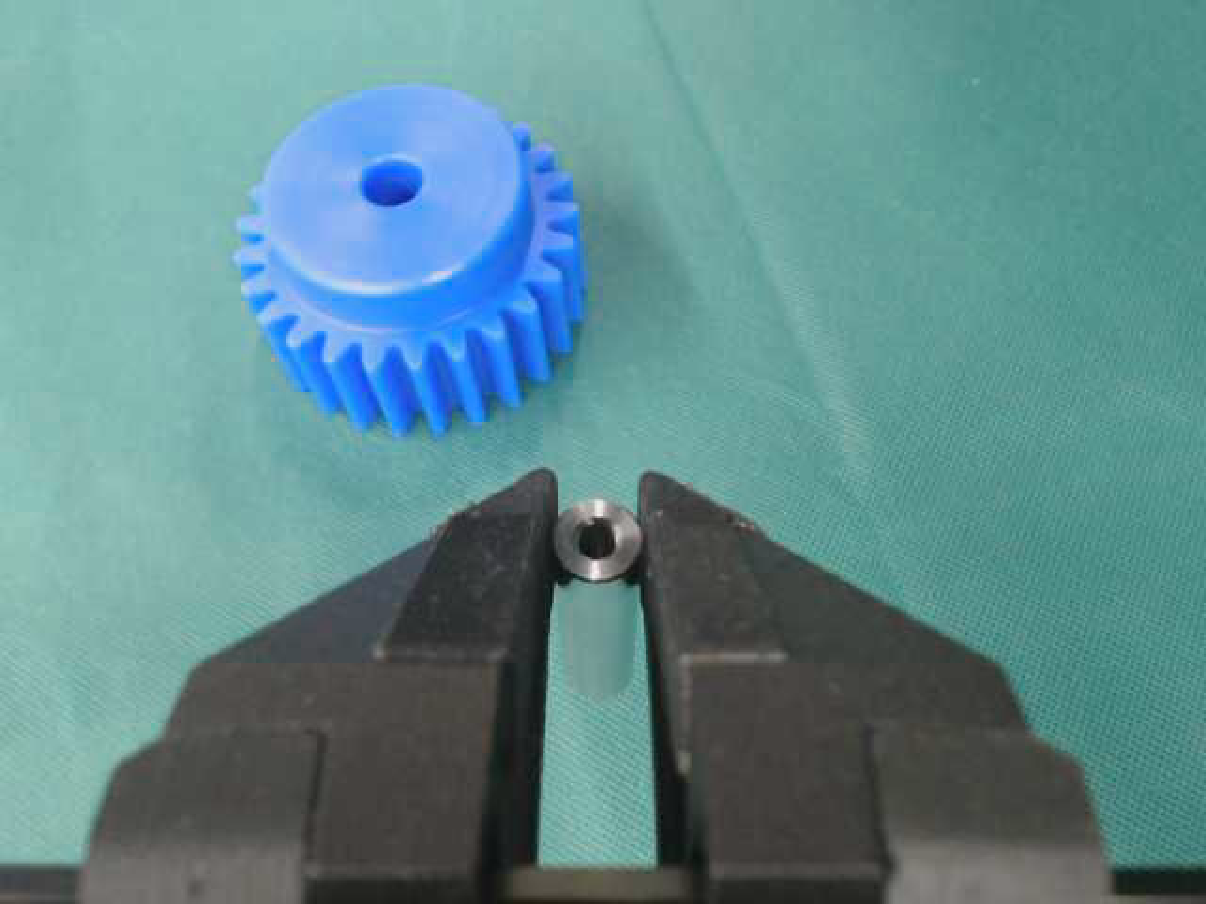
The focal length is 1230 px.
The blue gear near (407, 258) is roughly 76 mm across.
